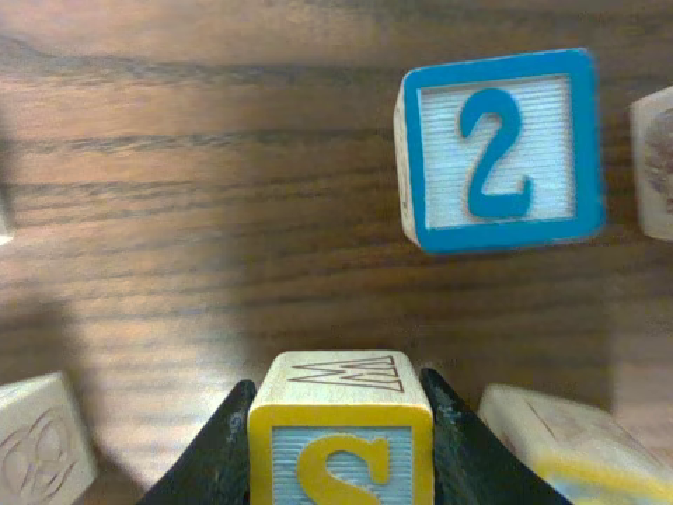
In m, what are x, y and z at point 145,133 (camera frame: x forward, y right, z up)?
(0.107, -0.046, 0.028)

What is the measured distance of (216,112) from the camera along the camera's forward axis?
0.345 ft

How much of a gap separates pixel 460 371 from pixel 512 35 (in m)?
0.076

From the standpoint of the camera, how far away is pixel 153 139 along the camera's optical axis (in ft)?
0.350

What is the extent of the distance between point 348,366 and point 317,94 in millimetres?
60

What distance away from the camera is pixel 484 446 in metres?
0.065

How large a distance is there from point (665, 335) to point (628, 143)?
0.144 ft

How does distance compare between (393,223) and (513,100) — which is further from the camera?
(393,223)

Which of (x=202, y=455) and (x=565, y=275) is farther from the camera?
(x=565, y=275)

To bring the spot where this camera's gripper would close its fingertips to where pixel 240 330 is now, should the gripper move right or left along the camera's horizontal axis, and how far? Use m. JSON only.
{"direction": "left", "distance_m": 0.021}

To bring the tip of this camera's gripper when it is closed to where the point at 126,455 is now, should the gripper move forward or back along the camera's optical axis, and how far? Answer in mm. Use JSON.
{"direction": "forward", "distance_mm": 19}

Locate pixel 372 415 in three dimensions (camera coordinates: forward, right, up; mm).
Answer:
(72, 6, -26)

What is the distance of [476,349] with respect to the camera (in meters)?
0.106

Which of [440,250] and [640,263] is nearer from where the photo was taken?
[440,250]

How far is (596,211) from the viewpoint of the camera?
0.072 m

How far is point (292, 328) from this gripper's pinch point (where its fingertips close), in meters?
0.023

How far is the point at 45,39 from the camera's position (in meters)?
0.106

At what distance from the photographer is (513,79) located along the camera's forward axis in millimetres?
71

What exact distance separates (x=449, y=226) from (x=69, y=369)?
0.100 metres

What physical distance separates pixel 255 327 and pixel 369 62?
2.63 inches

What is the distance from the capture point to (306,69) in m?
0.103

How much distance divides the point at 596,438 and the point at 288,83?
9.6 centimetres

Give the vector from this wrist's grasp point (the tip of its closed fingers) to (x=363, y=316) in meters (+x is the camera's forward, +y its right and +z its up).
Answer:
(0.012, 0.009, 0.019)

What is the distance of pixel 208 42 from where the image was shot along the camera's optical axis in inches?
4.09

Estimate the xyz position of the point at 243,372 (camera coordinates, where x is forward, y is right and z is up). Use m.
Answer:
(0.110, -0.023, -0.029)
